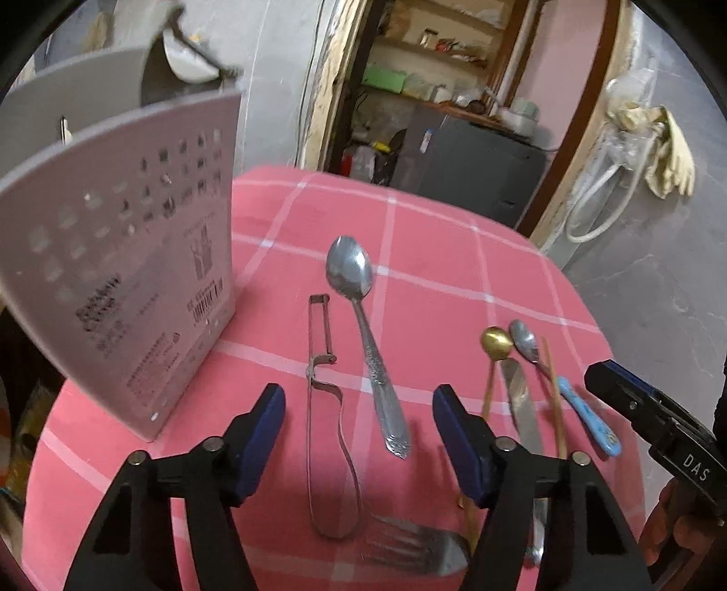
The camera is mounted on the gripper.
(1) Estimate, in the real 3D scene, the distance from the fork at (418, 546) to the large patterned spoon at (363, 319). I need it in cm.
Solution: Roughly 15.0 cm.
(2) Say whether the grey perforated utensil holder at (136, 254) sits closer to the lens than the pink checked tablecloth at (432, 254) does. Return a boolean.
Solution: true
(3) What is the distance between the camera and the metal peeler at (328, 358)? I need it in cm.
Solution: It's 17.1 cm away.
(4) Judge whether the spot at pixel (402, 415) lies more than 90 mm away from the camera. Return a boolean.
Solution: true
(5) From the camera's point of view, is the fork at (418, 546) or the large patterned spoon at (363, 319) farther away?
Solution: The large patterned spoon is the farther one.
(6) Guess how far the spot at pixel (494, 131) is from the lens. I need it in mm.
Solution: About 807 mm.
